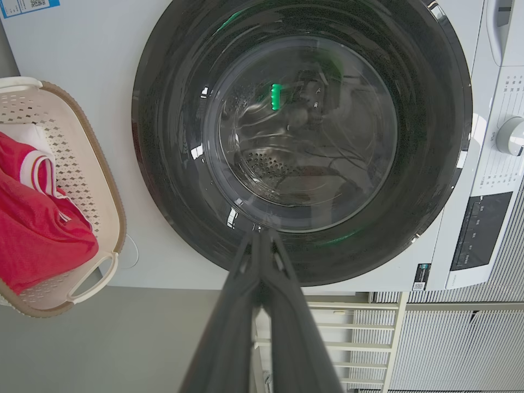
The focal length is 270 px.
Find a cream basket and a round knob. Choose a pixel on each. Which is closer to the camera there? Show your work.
Cream basket: pixel (83, 164), depth ≈ 42.2 cm
Round knob: pixel (517, 135), depth ≈ 34.1 cm
Depths: 34.1 < 42.2
Answer: round knob
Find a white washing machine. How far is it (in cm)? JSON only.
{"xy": [83, 66], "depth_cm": 37.8}
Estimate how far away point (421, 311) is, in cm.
135.1
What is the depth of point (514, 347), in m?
1.37
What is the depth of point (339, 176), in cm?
40.2
